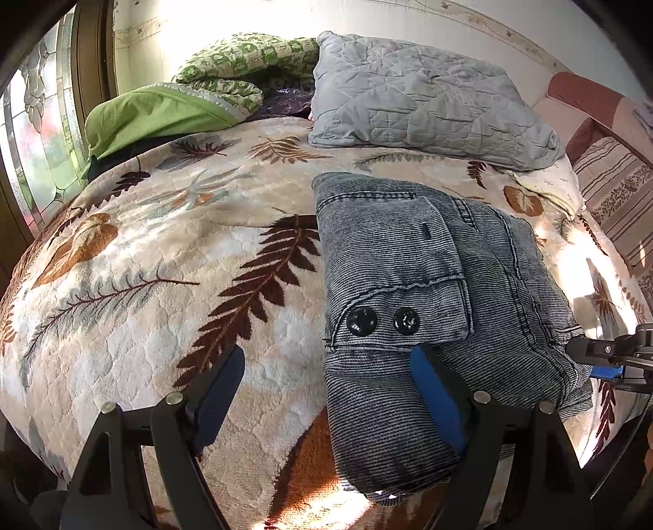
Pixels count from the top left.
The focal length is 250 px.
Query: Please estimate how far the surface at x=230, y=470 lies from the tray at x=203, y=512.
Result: I don't see any tray in this image.
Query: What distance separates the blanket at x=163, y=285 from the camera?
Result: The blanket at x=163, y=285 lies at roughly 0.170 metres from the camera.
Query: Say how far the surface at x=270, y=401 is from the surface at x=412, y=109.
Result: distance from the surface at x=270, y=401 to the surface at x=412, y=109 is roughly 0.510 metres
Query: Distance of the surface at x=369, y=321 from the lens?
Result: The distance between the lens and the surface at x=369, y=321 is 0.111 metres.
